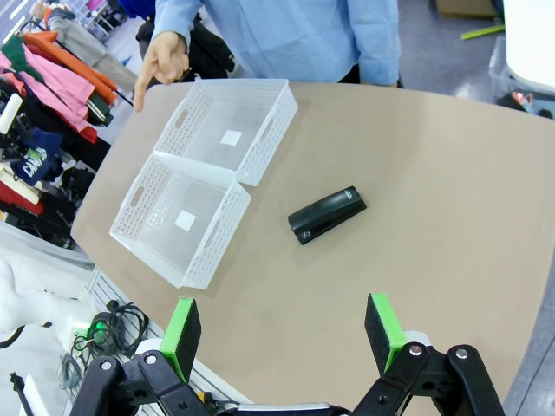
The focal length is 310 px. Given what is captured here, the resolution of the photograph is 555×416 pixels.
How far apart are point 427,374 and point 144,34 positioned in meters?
2.616

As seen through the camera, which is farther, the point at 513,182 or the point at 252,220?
the point at 252,220

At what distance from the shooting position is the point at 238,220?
0.573m

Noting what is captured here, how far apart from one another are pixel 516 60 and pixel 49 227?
308.3 centimetres

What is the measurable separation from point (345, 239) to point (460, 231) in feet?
0.570

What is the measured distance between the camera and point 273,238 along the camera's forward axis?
53.0 cm

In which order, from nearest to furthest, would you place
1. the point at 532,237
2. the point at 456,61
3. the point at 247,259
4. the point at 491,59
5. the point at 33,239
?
the point at 532,237
the point at 247,259
the point at 491,59
the point at 456,61
the point at 33,239

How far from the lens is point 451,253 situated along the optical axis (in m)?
0.387

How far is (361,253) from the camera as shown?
0.451m

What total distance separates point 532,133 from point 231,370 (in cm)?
63.0

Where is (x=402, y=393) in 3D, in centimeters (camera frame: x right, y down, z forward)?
(3.8, 5.5, 8.0)

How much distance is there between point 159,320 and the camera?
0.582 m

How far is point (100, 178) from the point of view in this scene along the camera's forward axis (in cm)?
93.1

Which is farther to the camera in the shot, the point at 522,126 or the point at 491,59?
the point at 491,59

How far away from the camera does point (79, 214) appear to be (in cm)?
91.5

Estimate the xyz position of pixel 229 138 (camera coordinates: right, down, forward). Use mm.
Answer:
(-108, -170, 683)

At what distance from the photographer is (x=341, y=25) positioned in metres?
0.537

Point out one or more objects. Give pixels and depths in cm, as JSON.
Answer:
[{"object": "black stapler", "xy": [327, 214], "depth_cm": 45.7}]
